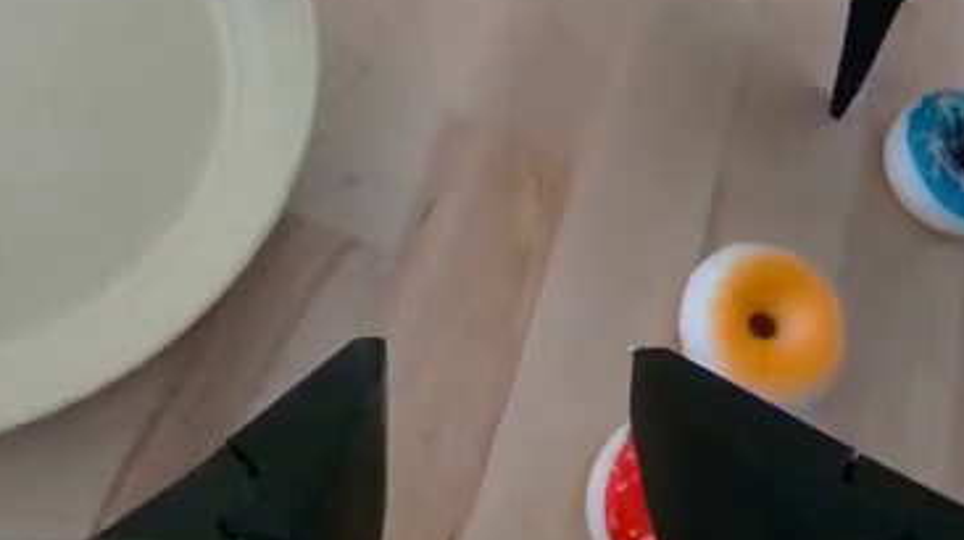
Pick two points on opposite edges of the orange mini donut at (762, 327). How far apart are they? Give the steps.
Physical size ≈ 4.6 cm
Edges: (692, 282), (840, 356)
Size in pixels = √((840 − 692)² + (356 − 282)²) = 165 px
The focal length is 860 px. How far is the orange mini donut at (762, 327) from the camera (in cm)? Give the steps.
Distance = focal length × physical size ÷ size in pixels = 860 × 4.6 ÷ 165 = 24.0 cm
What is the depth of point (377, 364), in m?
0.10
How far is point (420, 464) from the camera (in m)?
0.23
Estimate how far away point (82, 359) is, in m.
0.20
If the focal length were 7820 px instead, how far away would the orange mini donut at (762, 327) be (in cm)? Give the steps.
Distance = focal length × physical size ÷ size in pixels = 7820 × 4.6 ÷ 165 = 218.0 cm
